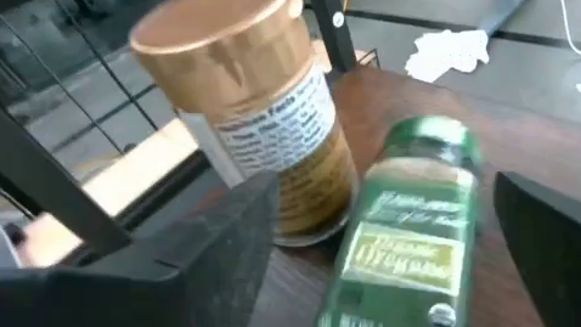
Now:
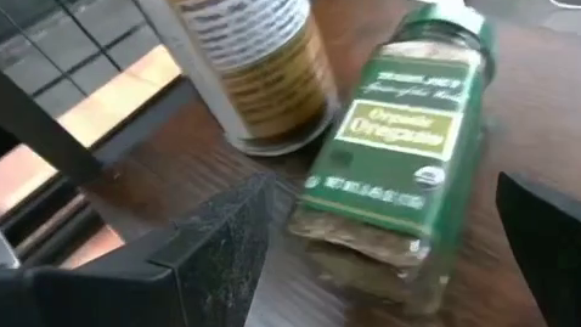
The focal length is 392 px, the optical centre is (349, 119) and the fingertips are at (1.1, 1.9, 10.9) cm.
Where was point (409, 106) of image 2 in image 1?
[412, 232]
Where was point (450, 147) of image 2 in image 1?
[457, 279]
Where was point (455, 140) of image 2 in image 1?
[460, 271]
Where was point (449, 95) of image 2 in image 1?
[448, 220]
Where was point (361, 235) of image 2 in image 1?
out of view
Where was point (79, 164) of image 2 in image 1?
[103, 234]
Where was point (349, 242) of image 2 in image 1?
out of view
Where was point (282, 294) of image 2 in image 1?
out of view
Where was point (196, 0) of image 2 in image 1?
[233, 122]
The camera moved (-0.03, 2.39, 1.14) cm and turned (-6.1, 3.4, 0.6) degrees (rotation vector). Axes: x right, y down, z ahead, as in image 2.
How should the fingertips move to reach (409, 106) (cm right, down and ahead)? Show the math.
Match in image 1: (412, 232)
Lens distortion: small
Without the rotation = (412, 232) rotated by (6.1, -3.4, -0.6) degrees = (388, 187)
Shift in y = 187 - 106 = 81 px
Pixels from centre = 187 - 119 = 68 px
Depth = (focal length * move down - pixels from centre * move ahead) / shift = (392 * 2.39 - 68 * 1.14) / 81 = (936.88 - 77.52) / 81 = 859.36 / 81 = 10.6 cm
Right of the camera = (x - centre x) * depth / focal length = (409 - 349) * 10.6 / 392 = 1.6 cm
Down from the camera = (y - centre y) * depth / focal length = (106 - 119) * 10.6 / 392 = -0.4 cm
From the fingertips = (right, down, depth) - fingertips = (1.6, -0.4, 10.6) - (1.1, 1.9, 10.9) = (0.5, -2.3, -0.3) cm
Would closing now pinch that exact spot? no
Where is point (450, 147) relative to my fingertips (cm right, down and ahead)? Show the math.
Match in image 1: (457, 279)
Lens distortion: small
Without the rotation = (457, 279) rotated by (6.1, -3.4, -0.6) degrees = (430, 229)
Shift in y = 229 - 147 = 82 px
Pixels from centre = 229 - 119 = 110 px
Depth = (focal length * move down - pixels from centre * move ahead) / shift = (392 * 2.39 - 110 * 1.14) / 82 = (936.88 - 125.4) / 82 = 811.48 / 82 = 9.9 cm
Right of the camera = (x - centre x) * depth / focal length = (450 - 349) * 9.9 / 392 = 2.6 cm
Down from the camera = (y - centre y) * depth / focal length = (147 - 119) * 9.9 / 392 = 0.7 cm
From the fingertips = (right, down, depth) - fingertips = (2.6, 0.7, 9.9) - (1.1, 1.9, 10.9) = (1.5, -1.2, -1.0) cm
Would closing now pinch that exact spot? maybe
